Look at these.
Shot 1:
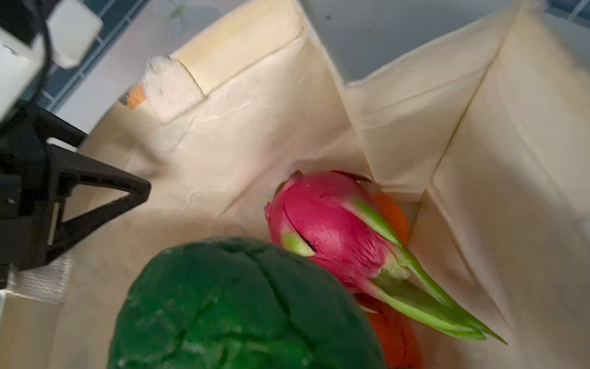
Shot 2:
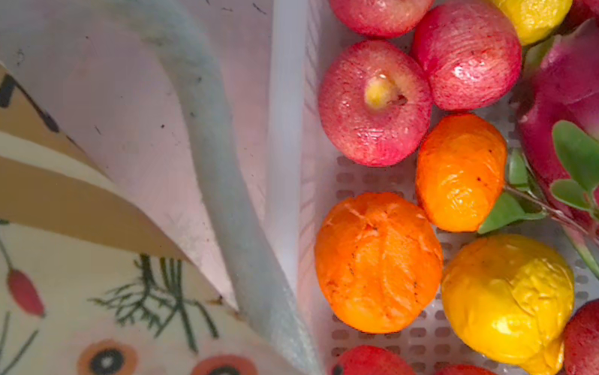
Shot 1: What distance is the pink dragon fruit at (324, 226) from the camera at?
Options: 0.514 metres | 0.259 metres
0.259 metres
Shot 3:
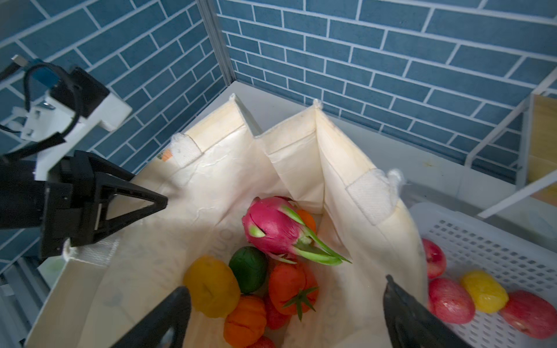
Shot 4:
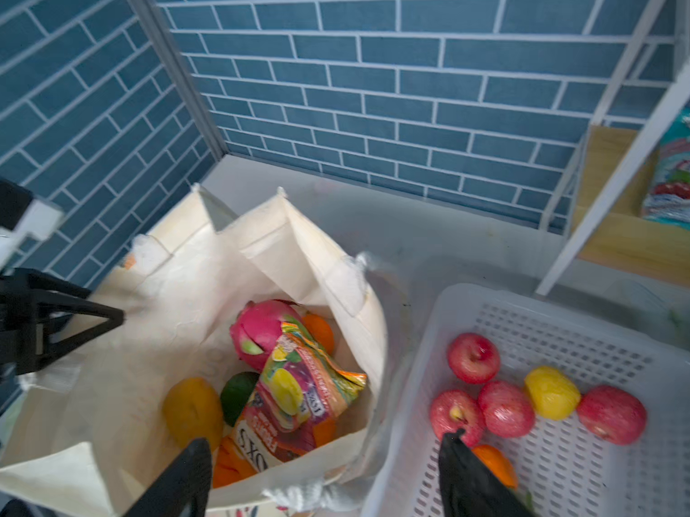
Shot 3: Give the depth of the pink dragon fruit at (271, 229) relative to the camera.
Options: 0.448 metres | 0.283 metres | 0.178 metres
0.283 metres
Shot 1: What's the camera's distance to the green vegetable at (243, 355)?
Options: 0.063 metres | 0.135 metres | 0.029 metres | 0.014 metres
0.063 metres
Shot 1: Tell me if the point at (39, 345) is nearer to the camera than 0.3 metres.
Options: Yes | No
Yes
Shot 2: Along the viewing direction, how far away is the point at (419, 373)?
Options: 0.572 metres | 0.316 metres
0.316 metres
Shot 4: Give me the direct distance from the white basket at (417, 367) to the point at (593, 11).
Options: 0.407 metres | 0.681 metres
0.407 metres
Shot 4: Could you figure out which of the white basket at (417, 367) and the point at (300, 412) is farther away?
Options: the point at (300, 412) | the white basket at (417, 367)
the white basket at (417, 367)
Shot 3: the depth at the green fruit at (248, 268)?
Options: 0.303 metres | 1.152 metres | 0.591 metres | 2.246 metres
0.303 metres
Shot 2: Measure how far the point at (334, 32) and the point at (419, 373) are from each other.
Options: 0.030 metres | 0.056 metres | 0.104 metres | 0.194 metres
0.194 metres
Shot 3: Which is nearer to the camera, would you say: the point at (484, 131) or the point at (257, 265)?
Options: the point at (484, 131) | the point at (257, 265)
the point at (257, 265)
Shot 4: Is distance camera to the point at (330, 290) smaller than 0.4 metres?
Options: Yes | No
Yes
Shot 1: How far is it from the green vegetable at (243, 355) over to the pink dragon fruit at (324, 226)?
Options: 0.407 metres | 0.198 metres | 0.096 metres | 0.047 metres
0.198 metres
